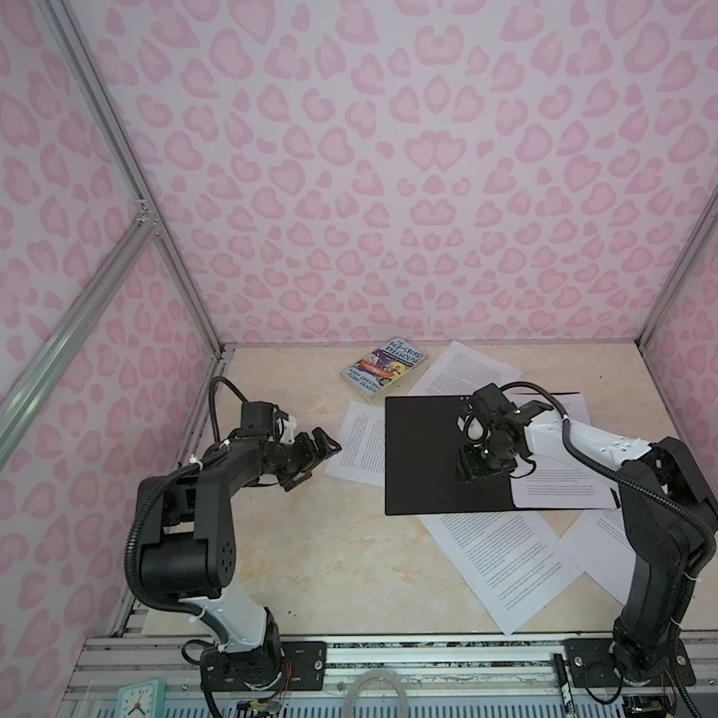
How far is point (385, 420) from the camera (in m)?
1.069
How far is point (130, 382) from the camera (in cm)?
91.8
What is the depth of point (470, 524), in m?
0.908
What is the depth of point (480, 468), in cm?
84.4
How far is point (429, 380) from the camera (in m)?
1.153
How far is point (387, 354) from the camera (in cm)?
118.5
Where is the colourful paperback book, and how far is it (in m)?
(386, 364), 1.155 m
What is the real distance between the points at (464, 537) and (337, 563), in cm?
25.3
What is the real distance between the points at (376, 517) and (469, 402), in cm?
32.0
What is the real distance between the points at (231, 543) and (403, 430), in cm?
57.0
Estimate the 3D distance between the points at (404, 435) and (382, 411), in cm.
9.0
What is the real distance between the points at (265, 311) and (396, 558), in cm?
71.0
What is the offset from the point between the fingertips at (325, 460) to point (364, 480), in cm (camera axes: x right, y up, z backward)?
8.2, -4.5, -1.5
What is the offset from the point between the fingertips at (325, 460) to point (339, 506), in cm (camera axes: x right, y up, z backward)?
3.4, -9.3, 2.1
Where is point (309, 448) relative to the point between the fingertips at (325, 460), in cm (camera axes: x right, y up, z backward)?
-1.2, 4.1, 10.2
